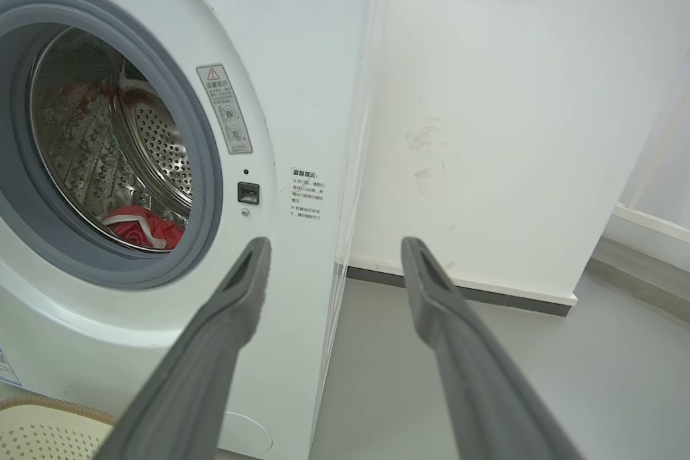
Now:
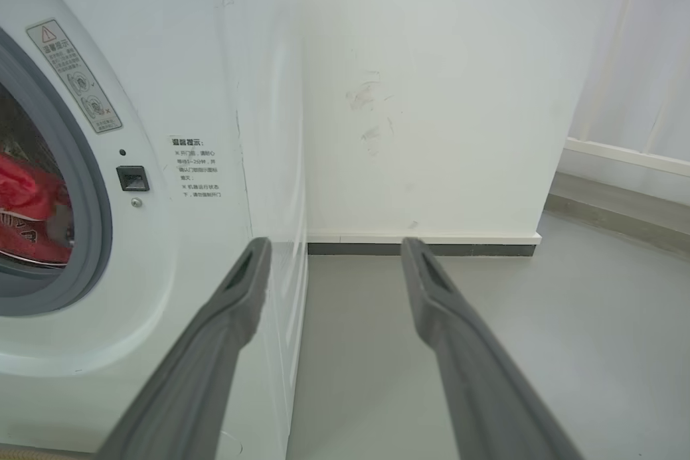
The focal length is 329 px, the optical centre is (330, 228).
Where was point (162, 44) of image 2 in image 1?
[306, 99]
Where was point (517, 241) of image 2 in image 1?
[552, 299]
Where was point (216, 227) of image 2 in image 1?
[308, 243]
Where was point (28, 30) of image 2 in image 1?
[198, 69]
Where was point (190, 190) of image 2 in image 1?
[297, 211]
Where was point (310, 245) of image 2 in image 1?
[349, 268]
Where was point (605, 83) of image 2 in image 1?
[662, 156]
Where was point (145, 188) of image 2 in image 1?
[256, 202]
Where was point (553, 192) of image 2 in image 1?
[595, 256]
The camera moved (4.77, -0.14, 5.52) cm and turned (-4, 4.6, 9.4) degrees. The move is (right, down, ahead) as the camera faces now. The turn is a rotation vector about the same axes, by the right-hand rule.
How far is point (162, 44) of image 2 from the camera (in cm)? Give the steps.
In image 1: (306, 99)
Lens distortion: small
With the camera's turn undone = (306, 99) rotated by (4, -4.6, -9.4) degrees = (255, 78)
Shift in x = 255 - 162 = 93 px
Pixels from centre = 255 - 330 = -75 px
Depth = (focal length * move right - pixels from centre * move ahead) / shift = (329 * 4.77 - (-75) * 5.52) / 93 = (1569.33 - (-414)) / 93 = 1983.33 / 93 = 21.3 cm
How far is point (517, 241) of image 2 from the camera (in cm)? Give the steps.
In image 1: (552, 299)
Lens distortion: small
With the camera's turn undone = (552, 299) rotated by (4, -4.6, -9.4) degrees = (520, 240)
Shift in x = 520 - 517 = 3 px, too small to triangulate
Depth by eye ≈ 97.1 cm
